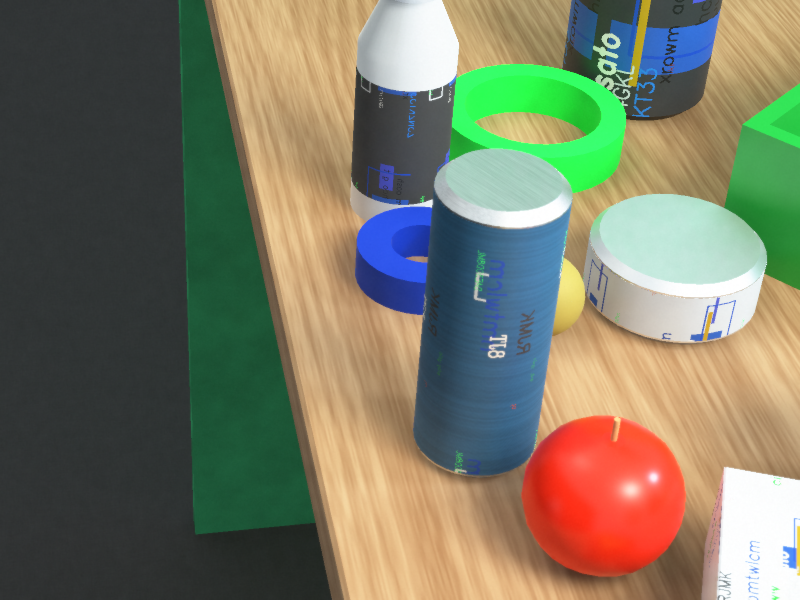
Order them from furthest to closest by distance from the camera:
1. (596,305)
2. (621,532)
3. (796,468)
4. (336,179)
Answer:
(336,179) > (596,305) > (796,468) > (621,532)

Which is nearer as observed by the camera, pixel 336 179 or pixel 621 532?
pixel 621 532

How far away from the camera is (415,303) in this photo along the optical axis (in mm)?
737

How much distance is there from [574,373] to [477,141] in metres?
0.169

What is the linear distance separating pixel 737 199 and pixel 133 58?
1.585m

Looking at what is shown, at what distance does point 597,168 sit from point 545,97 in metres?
0.079

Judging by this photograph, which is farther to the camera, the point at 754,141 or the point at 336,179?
the point at 336,179

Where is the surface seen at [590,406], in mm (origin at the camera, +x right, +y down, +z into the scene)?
(85, 48, 694)

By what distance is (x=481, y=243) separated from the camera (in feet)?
1.895

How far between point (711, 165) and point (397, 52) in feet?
0.723

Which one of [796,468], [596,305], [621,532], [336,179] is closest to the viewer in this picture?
[621,532]

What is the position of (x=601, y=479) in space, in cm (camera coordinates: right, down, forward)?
(7.5, 6.7, 57.7)

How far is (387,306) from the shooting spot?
0.743m

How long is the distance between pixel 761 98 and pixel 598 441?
41.3cm

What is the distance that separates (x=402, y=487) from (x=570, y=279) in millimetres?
134

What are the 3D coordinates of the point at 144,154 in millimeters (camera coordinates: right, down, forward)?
(-334, -190, 2026)

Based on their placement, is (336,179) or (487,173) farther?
(336,179)

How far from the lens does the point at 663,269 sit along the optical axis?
2.368 ft

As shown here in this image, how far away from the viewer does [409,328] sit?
2.401 ft

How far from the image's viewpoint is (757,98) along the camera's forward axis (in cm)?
93.3

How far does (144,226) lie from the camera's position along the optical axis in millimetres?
1893

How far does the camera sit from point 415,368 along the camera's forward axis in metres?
0.708

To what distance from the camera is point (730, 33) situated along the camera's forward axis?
1001 millimetres
